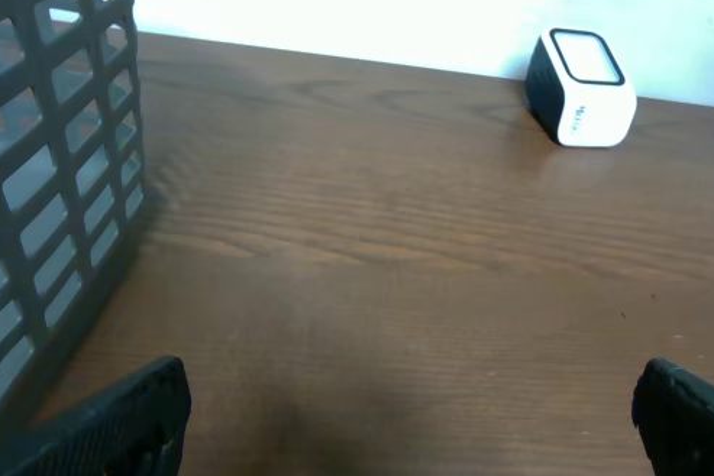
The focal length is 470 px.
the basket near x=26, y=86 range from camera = 0.157 m.
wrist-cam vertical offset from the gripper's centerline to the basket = Up 0.043 m.
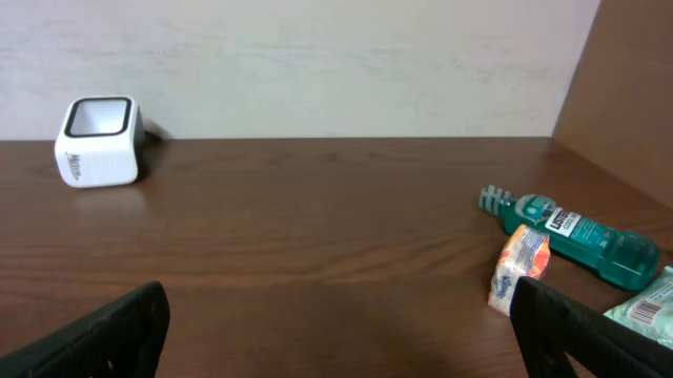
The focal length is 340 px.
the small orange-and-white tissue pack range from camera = 0.298 m.
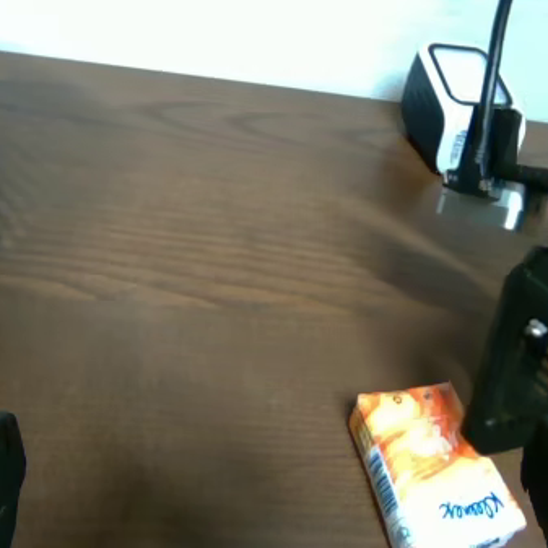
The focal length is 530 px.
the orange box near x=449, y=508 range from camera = 0.231 m.
